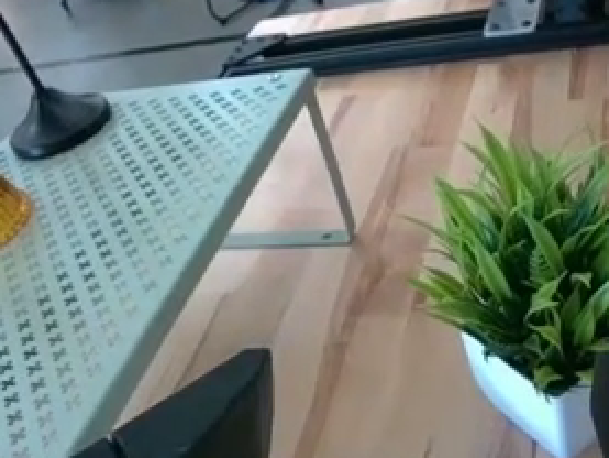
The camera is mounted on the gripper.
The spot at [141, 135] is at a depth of 45.5 cm.
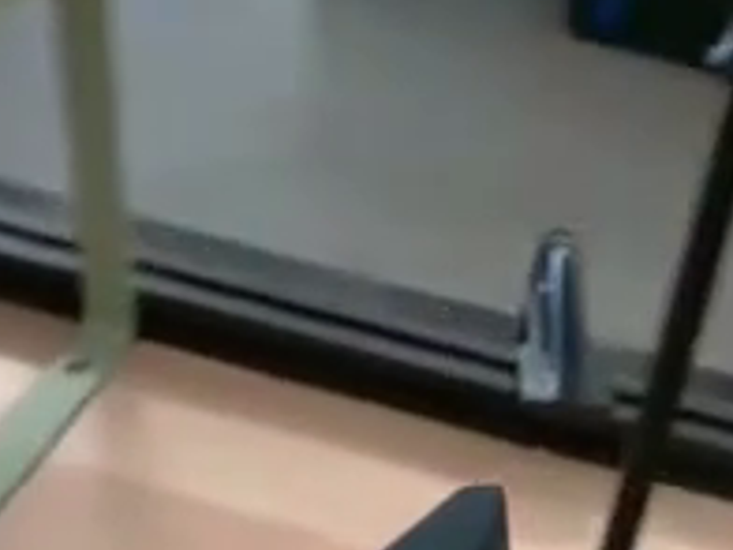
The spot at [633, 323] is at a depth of 178.5 cm.
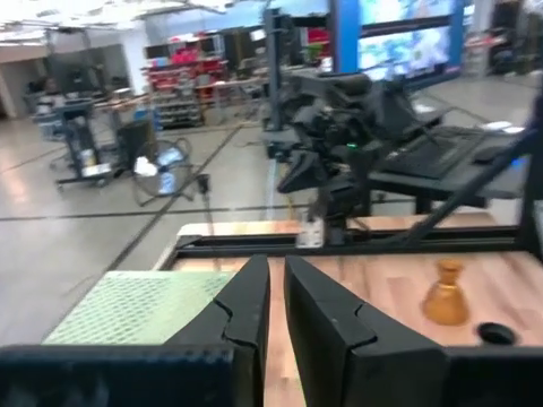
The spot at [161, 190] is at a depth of 349.7 cm.
